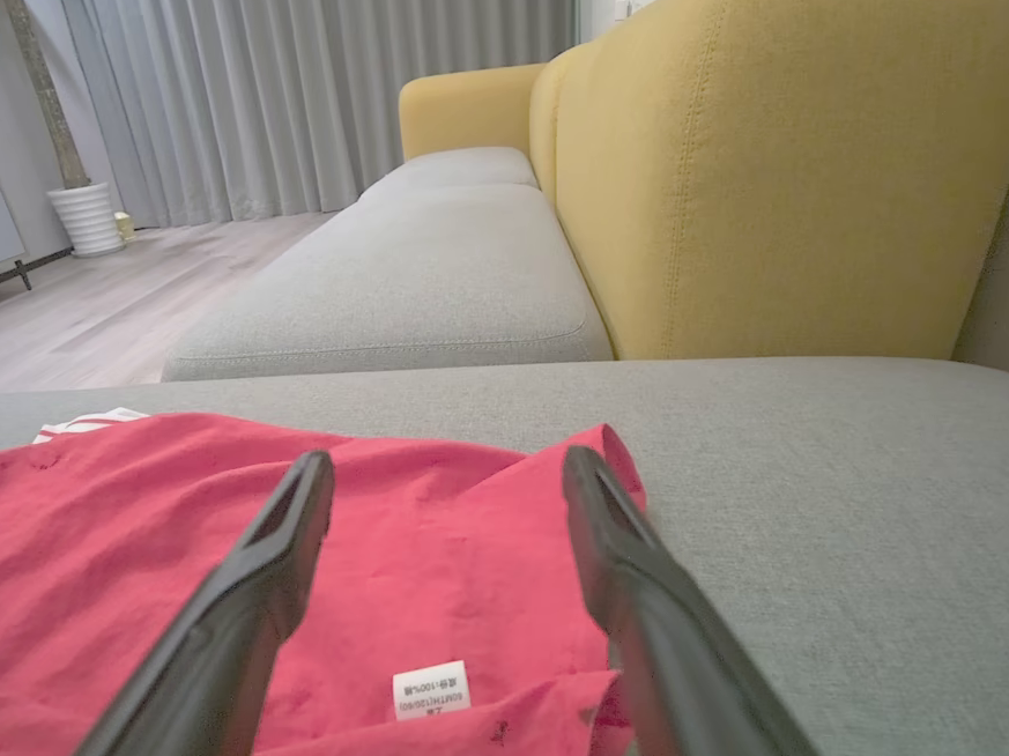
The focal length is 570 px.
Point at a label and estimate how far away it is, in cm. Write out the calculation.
Location: (431, 689)
Opposite edges: (393, 698), (468, 683)
Apparent span = √((468 − 393)² + (698 − 683)²) = 76 px
True span ≈ 2.7 cm
Distance = focal length × true span ÷ apparent span = 570 × 2.7 ÷ 76 = 20.2 cm
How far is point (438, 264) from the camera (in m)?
0.808
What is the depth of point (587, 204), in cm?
92.7
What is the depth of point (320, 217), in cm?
361.8
